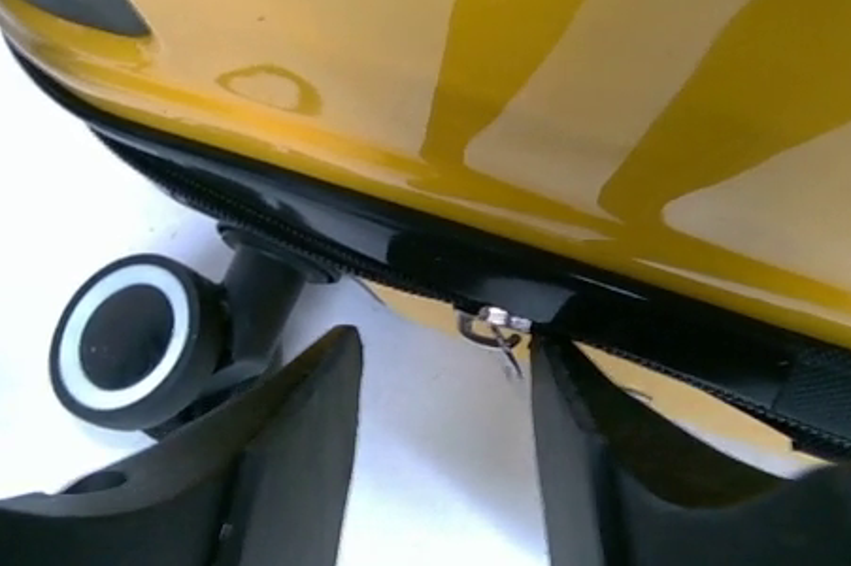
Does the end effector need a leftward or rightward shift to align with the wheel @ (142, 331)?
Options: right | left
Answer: left
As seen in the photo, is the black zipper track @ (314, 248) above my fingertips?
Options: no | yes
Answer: yes
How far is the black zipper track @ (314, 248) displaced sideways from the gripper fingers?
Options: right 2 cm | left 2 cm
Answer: left 2 cm
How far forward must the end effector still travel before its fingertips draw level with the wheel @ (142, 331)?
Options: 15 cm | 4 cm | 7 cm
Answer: 4 cm
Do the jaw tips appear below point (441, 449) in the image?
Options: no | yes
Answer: no
